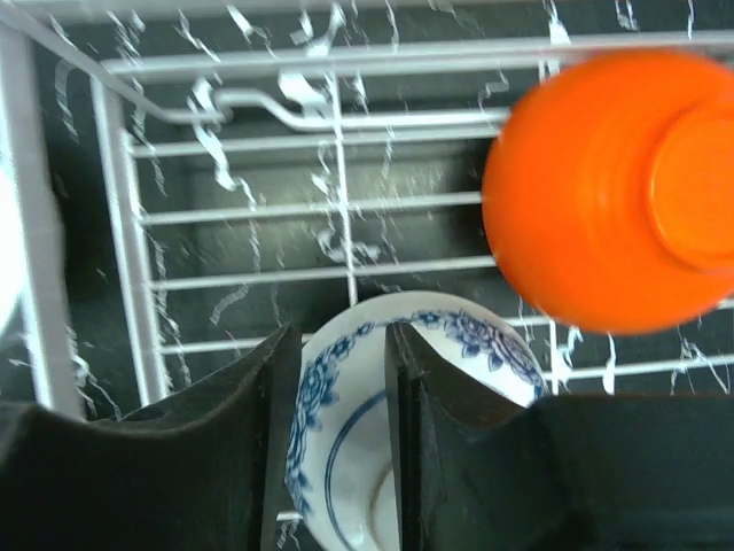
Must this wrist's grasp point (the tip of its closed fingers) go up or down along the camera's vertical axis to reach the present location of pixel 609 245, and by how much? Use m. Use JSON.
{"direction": "up", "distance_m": 0.028}

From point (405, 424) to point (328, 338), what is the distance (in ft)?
0.223

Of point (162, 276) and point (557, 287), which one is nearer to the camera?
point (557, 287)

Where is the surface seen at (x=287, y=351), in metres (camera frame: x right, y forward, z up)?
(-0.022, 0.123, -0.020)

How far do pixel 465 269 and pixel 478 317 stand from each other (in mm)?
67

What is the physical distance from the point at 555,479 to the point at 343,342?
0.126 meters

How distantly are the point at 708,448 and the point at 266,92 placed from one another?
0.740 feet

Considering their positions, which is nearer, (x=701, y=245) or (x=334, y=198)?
(x=701, y=245)

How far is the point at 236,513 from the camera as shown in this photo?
0.238 feet

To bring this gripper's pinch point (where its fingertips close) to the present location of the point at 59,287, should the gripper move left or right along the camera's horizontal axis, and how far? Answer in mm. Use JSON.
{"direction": "left", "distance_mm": 80}

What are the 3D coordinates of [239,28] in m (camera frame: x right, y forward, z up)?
(-0.062, 0.215, 0.121)

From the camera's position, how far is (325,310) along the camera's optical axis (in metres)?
0.232

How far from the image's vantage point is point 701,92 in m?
0.141

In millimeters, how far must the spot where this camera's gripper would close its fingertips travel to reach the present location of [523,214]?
77

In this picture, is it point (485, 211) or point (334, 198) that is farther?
point (334, 198)

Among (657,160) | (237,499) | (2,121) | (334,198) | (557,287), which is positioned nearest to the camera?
(237,499)

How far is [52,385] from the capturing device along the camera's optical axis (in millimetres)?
122

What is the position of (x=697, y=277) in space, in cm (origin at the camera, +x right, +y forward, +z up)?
(10.6, 14.4, 0.1)

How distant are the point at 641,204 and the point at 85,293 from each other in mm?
244

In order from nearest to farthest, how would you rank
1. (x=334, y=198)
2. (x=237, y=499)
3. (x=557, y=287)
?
(x=237, y=499), (x=557, y=287), (x=334, y=198)

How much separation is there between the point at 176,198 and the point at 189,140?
2.9 cm

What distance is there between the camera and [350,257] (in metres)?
0.229

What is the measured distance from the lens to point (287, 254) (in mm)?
228

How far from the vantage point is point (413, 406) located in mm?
92

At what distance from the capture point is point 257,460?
87mm

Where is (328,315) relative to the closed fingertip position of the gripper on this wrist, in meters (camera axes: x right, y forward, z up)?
(-0.012, 0.083, -0.001)

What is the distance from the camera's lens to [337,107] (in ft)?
0.725
